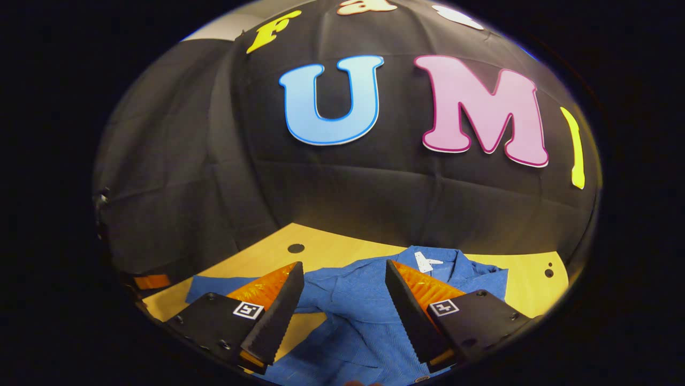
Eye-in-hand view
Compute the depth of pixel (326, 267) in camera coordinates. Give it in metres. 0.419m
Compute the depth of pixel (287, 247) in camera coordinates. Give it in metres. 0.513m
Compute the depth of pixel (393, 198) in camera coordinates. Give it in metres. 0.446m
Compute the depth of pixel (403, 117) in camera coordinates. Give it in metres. 0.347m
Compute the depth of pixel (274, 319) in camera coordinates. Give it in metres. 0.063m
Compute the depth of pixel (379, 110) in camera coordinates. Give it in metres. 0.363m
